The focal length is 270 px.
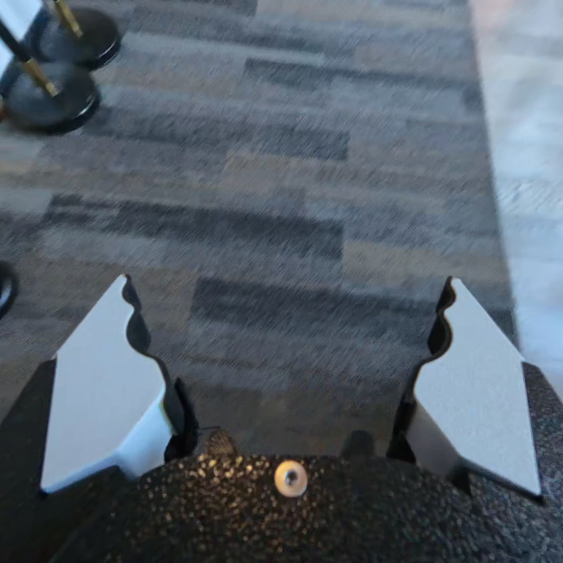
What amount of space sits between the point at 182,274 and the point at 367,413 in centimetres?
69.8

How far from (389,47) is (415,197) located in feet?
2.581

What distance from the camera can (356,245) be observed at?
3.029 feet

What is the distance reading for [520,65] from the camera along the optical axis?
121.3 cm

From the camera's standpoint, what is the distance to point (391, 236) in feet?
3.069

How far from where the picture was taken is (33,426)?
6.2 cm

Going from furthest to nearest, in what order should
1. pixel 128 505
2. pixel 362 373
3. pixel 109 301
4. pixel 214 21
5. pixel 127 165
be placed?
pixel 214 21 → pixel 127 165 → pixel 362 373 → pixel 109 301 → pixel 128 505

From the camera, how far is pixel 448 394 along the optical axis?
67 mm

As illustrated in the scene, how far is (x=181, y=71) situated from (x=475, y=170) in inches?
49.15

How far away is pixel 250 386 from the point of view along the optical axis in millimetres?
773

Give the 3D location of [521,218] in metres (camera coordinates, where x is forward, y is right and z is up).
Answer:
(0.960, 0.860, 0.224)

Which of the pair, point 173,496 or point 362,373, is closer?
point 173,496

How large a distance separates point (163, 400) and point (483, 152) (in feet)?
4.547

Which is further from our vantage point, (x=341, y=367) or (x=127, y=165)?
(x=127, y=165)

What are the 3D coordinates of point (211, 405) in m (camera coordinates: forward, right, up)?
(0.755, -0.196, -0.349)

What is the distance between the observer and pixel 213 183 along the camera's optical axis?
100.1cm

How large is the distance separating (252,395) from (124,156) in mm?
964

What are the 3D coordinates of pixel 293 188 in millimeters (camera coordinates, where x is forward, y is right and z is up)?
(998, 44, 333)

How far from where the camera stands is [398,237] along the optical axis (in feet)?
3.069

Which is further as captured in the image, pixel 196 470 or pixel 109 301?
pixel 109 301

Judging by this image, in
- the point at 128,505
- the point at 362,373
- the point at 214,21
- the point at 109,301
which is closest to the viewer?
the point at 128,505

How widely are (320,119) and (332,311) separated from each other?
0.783 m

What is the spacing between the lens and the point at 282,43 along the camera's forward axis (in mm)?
1244
